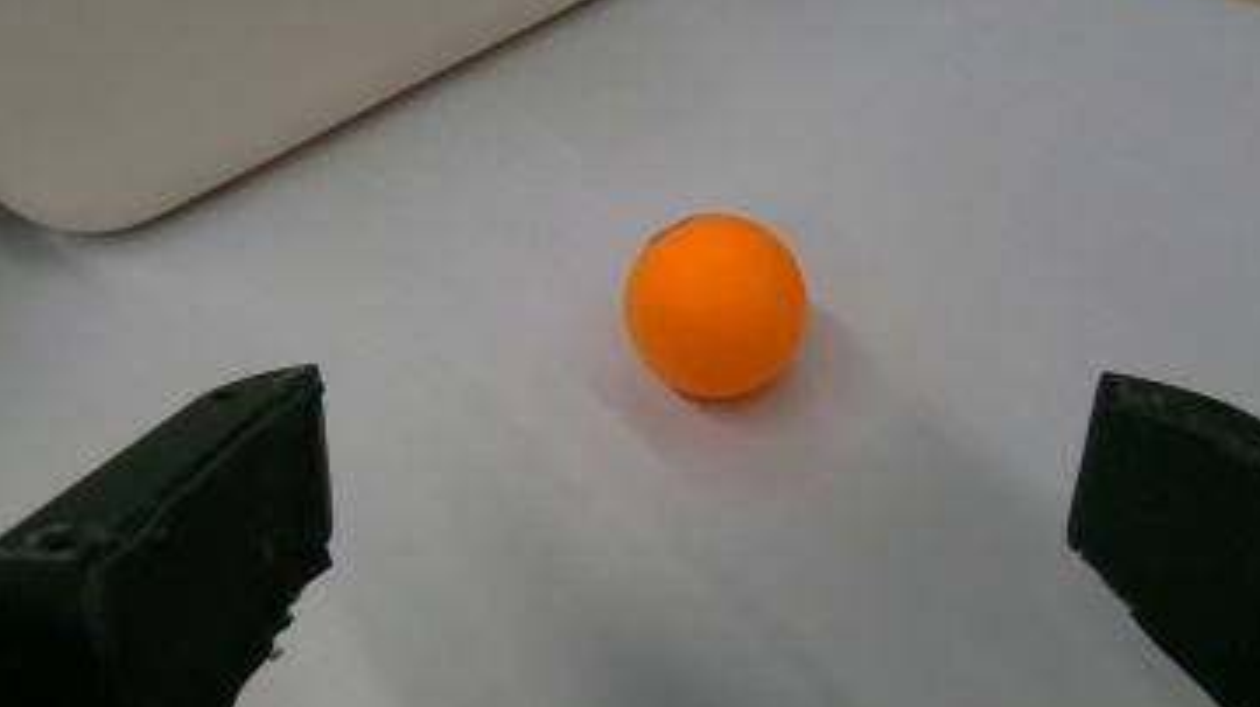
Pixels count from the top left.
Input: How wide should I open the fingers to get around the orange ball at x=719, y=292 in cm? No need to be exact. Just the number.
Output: 4
